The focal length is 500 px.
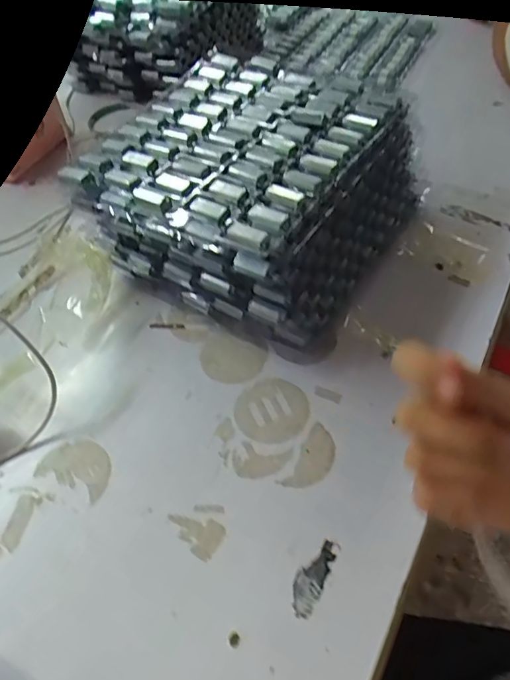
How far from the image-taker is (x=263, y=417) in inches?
14.55

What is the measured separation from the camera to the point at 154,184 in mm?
388

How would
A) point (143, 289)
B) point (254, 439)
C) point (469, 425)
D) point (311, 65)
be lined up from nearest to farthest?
point (469, 425) < point (254, 439) < point (143, 289) < point (311, 65)

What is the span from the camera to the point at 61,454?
1.189 ft

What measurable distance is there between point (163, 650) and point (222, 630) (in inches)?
1.34

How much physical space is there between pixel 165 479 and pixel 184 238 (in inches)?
6.67

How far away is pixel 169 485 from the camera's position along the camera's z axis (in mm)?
341

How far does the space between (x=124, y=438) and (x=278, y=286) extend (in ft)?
0.51

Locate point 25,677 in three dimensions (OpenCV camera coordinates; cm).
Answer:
(-12.3, 18.0, 27.0)

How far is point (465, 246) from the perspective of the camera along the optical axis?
0.44 meters

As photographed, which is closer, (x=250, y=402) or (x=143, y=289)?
(x=250, y=402)

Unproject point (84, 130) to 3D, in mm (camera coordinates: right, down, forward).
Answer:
(-218, -267, 644)

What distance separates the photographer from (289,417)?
36.8 centimetres

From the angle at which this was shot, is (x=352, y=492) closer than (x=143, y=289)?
Yes

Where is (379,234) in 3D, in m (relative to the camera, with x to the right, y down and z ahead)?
(0.115, -0.097, 0.464)

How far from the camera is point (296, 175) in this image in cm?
37.7

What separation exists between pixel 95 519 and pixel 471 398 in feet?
0.81

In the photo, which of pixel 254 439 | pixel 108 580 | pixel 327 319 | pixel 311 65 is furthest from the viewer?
pixel 311 65

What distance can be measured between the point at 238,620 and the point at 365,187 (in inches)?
13.17

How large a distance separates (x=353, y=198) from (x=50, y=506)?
32.4cm

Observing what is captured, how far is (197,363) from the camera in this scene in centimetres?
40.7

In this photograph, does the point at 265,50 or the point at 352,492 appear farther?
the point at 265,50

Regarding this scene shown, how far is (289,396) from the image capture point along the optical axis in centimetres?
38.0
